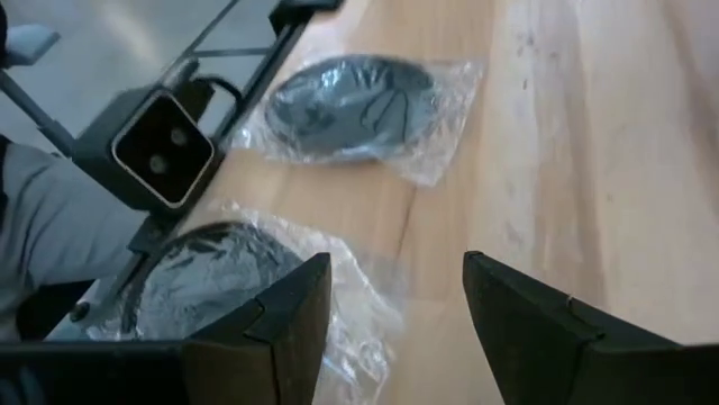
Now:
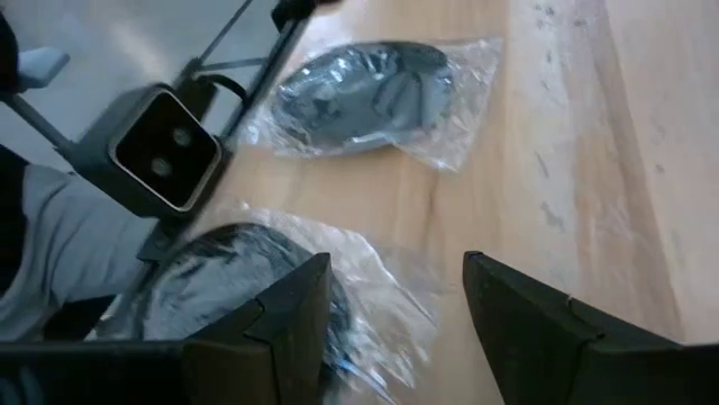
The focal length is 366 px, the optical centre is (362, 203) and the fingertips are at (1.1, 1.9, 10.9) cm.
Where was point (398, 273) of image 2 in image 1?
[373, 278]
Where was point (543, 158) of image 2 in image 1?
[510, 180]
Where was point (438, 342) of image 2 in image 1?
[406, 341]
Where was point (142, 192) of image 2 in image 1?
[137, 188]
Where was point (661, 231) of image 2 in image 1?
[603, 254]
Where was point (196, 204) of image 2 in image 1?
[187, 201]
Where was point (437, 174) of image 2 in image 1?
[415, 188]
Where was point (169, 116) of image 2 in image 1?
[168, 117]
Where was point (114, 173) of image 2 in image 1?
[112, 168]
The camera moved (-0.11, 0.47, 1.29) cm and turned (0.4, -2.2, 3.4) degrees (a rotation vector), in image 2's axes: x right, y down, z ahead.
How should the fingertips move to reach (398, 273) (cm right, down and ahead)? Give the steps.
Match in image 1: (373, 278)
Lens distortion: small
With the camera's turn undone = (373, 278) rotated by (-0.4, 2.2, -3.4) degrees = (392, 280)
Shift in y = 280 - 273 = 7 px, too small to triangulate
Depth ~ 12.9 cm
Right of the camera = (x - centre x) * depth / focal length = (398 - 362) * 12.9 / 366 = 1.3 cm
Down from the camera = (y - centre y) * depth / focal length = (273 - 203) * 12.9 / 366 = 2.5 cm
Offset = (right, down, depth) - fingertips = (1.3, 2.5, 12.9) - (1.1, 1.9, 10.9) = (0.2, 0.6, 2.0) cm
Would the fingertips close on that exact spot? no
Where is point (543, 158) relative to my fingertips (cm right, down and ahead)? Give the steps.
Match in image 1: (510, 180)
Lens distortion: small
With the camera's turn undone = (510, 180) rotated by (-0.4, 2.2, -3.4) degrees = (525, 173)
Shift in x = 525 - 543 = -18 px
Pixels from centre = 525 - 362 = 163 px
Depth = (focal length * move right - pixels from centre * move ahead) / shift = (366 * (-0.11) - 163 * 1.29) / (-18) = (-40.26 - 210.27) / (-18) = -250.53 / (-18) = 13.9 cm
Right of the camera = (x - centre x) * depth / focal length = (543 - 362) * 13.9 / 366 = 6.9 cm
Down from the camera = (y - centre y) * depth / focal length = (158 - 203) * 13.9 / 366 = -1.7 cm
Offset = (right, down, depth) - fingertips = (6.9, -1.7, 13.9) - (1.1, 1.9, 10.9) = (5.8, -3.6, 3.0) cm
Would the fingertips close on that exact spot? no
